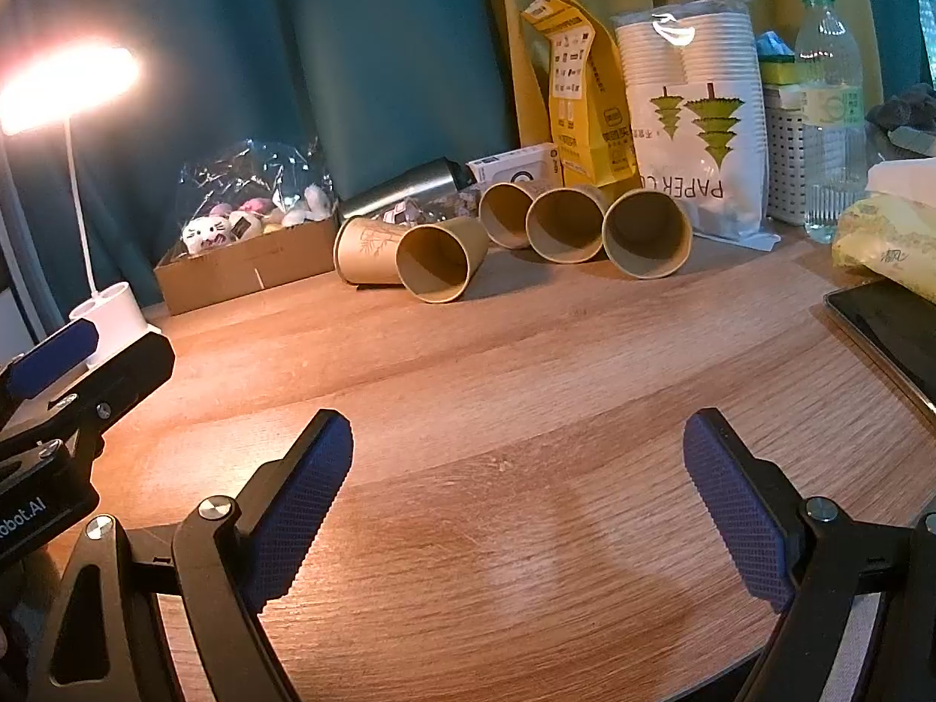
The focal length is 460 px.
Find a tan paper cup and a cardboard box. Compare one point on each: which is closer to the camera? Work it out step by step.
Tan paper cup: pixel (647, 231), depth ≈ 39.1 cm
Cardboard box: pixel (300, 251), depth ≈ 50.4 cm
Depths: 39.1 < 50.4
Closer: tan paper cup
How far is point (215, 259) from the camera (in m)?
0.467
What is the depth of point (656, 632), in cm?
12.3
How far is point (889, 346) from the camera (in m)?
0.204
